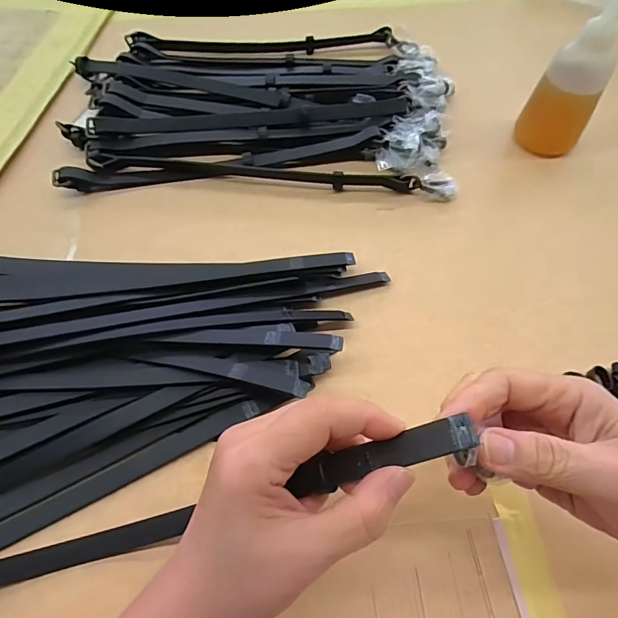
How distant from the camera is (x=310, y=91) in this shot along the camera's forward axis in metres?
0.495

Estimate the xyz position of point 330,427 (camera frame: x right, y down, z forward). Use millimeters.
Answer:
(9, 52, 188)

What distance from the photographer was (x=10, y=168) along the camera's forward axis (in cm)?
48.7

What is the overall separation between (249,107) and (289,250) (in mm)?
200

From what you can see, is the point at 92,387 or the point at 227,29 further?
the point at 227,29

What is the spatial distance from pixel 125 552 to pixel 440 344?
0.917 ft

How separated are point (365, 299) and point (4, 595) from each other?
325 mm

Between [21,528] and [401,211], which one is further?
[401,211]

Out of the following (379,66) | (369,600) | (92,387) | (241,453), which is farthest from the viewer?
(379,66)

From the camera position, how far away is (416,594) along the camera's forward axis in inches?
10.55

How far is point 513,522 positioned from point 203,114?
1.613ft

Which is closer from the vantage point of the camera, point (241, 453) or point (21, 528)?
point (241, 453)

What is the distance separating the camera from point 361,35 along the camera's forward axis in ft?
1.864

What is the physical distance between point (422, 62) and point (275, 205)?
29.2 cm

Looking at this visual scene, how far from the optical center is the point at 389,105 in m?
0.477

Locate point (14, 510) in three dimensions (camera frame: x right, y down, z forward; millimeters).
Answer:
(-198, 135, 287)

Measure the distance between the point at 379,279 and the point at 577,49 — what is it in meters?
0.291

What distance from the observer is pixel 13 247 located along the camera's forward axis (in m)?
0.418

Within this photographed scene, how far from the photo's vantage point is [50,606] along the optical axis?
0.268 meters

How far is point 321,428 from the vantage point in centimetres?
18.7

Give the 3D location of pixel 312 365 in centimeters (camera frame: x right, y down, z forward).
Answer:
(0.2, 4.4, 33.3)

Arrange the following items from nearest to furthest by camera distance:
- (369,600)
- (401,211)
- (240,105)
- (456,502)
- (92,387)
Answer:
(369,600) < (456,502) < (92,387) < (401,211) < (240,105)

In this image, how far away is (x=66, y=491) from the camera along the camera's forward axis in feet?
0.969
